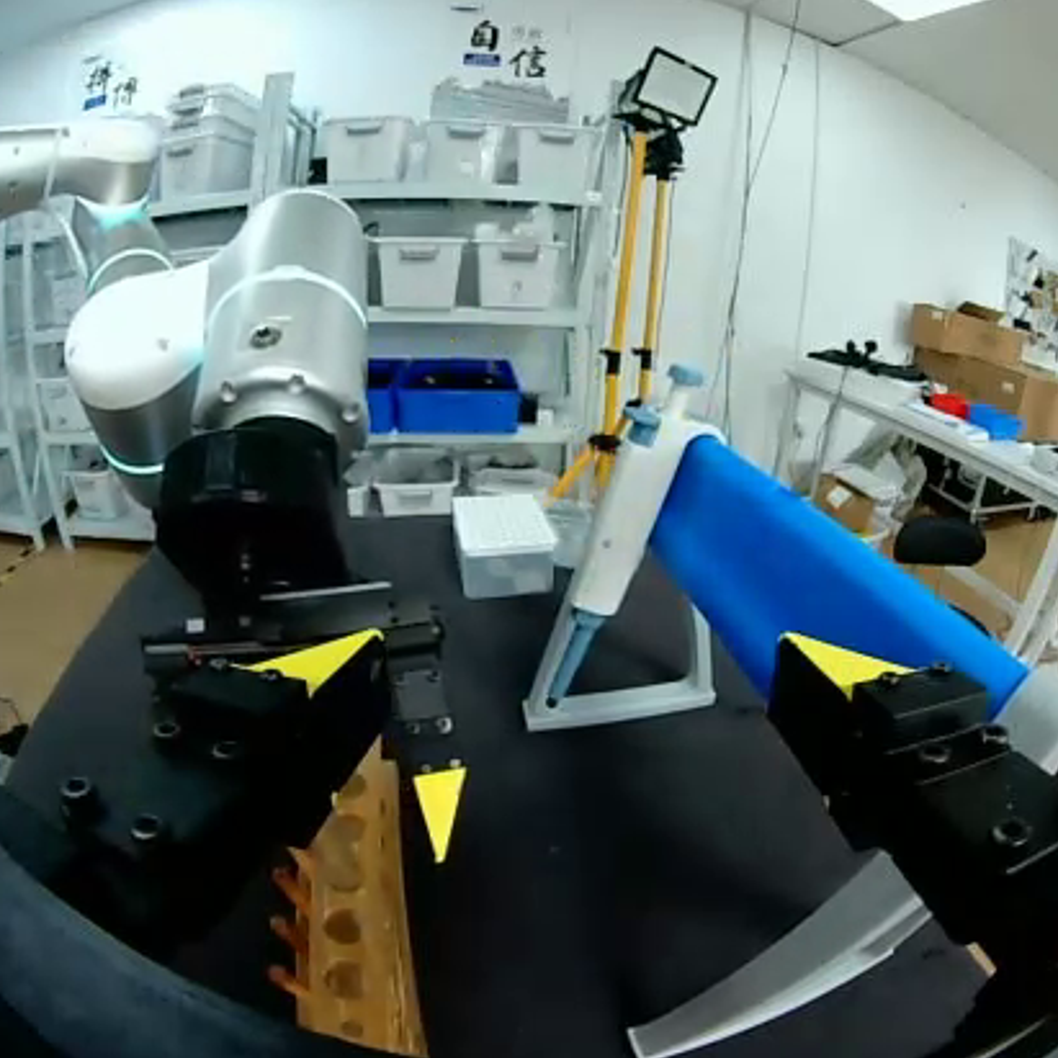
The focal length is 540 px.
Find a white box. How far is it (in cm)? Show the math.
Position in the image: (503, 531)
Opposite edges: (457, 549), (557, 544)
Apparent size = sqrt((557 - 457)**2 + (549 - 544)**2) = 100 px
True size ~ 10.8 cm
Distance = focal length * true size / apparent size = 540 * 10.8 / 100 = 58.3 cm
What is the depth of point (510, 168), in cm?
172.5
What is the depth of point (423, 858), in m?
0.271
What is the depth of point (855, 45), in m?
2.087
